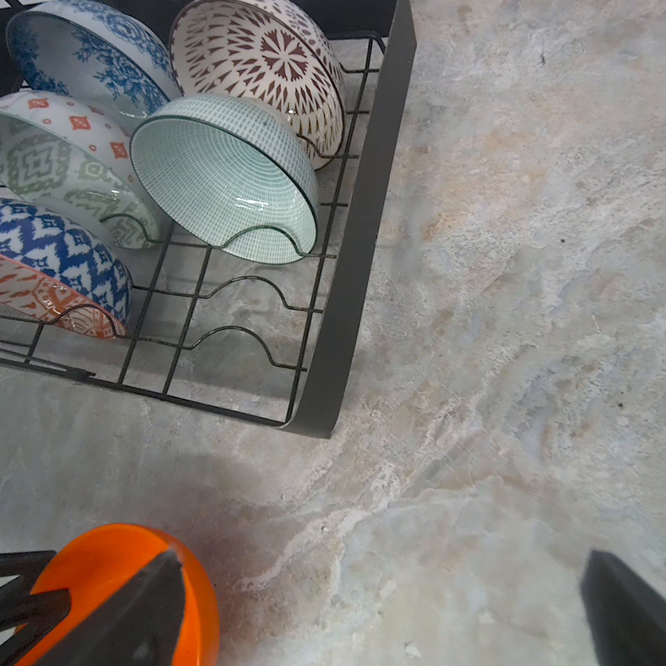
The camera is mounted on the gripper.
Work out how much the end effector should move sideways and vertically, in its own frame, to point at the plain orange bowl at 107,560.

15 cm left / 13 cm down

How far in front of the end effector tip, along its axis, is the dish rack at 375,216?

about 22 cm

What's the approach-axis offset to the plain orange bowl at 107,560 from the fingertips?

about 10 cm

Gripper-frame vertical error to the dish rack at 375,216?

3 cm up

